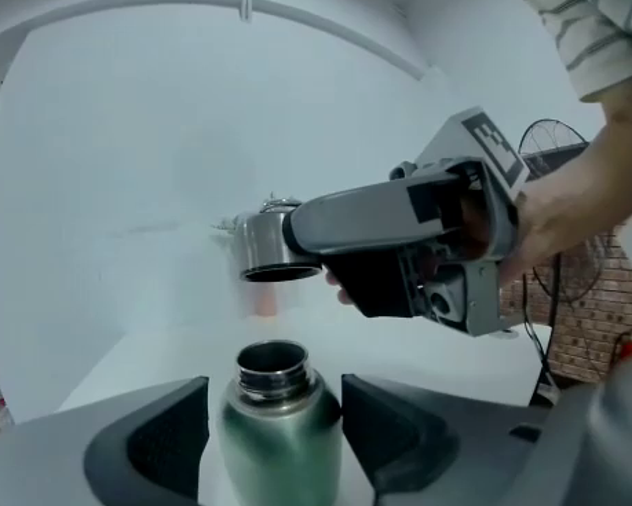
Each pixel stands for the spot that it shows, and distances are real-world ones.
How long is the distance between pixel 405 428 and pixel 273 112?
0.82m

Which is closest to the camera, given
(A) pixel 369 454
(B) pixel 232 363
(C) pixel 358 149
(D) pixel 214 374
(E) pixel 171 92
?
(A) pixel 369 454

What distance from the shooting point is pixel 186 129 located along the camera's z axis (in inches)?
19.65

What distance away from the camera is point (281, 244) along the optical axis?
9.8 centimetres

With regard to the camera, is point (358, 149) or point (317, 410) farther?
point (358, 149)

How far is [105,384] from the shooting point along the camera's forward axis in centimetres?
18.2

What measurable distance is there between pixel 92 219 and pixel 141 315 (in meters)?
0.30

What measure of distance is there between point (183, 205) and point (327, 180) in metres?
0.47

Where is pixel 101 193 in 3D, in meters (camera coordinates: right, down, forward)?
(-0.558, -0.184, 0.371)

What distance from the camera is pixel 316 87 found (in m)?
0.74

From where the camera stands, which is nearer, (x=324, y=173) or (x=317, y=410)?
(x=317, y=410)

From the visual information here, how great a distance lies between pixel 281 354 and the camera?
0.271ft

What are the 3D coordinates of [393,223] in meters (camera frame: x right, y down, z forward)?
(0.036, -0.014, 0.097)

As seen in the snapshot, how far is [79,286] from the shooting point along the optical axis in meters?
0.33

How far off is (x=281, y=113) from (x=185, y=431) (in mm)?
824

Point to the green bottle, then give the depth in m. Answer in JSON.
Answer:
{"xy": [273, 457], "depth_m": 0.059}

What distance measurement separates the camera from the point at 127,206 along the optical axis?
1.345 ft

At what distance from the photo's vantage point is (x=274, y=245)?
3.85 inches
